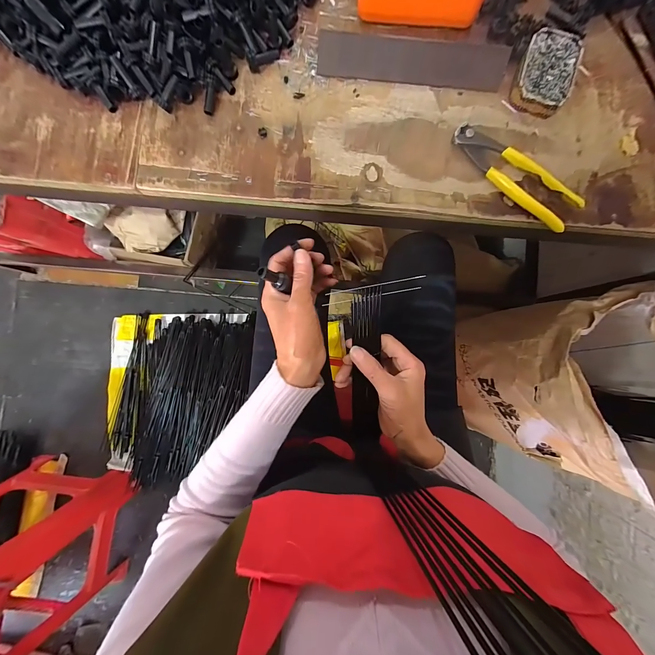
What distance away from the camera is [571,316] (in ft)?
1.622

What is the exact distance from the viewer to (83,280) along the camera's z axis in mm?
1033

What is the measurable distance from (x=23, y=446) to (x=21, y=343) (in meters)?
0.362

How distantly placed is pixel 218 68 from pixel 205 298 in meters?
0.817

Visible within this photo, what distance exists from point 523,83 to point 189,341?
0.985m

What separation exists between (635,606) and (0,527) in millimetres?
1712

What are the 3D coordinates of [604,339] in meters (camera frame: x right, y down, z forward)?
(0.584, 0.026, 0.599)

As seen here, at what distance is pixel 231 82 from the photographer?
0.338 meters

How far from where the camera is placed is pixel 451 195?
1.107 ft

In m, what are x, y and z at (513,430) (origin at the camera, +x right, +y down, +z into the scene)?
(0.426, 0.236, 0.649)

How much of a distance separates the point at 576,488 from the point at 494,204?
0.779 m

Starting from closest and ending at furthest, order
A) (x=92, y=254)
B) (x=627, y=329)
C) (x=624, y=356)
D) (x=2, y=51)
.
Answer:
(x=2, y=51), (x=627, y=329), (x=624, y=356), (x=92, y=254)

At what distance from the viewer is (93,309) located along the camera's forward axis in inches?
40.70

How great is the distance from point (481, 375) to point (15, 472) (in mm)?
1472

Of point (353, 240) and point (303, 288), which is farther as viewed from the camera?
point (353, 240)

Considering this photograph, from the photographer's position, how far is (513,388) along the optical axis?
22.23 inches

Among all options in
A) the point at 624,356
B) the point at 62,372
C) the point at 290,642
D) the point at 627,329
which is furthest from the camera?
the point at 62,372

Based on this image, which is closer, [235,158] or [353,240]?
[235,158]

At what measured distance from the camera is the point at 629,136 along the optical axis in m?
0.336

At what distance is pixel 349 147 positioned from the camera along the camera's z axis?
341 mm

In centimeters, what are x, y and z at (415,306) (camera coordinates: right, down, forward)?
(12.3, -2.9, 39.7)

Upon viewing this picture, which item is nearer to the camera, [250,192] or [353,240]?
[250,192]

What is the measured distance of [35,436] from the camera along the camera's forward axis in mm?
988
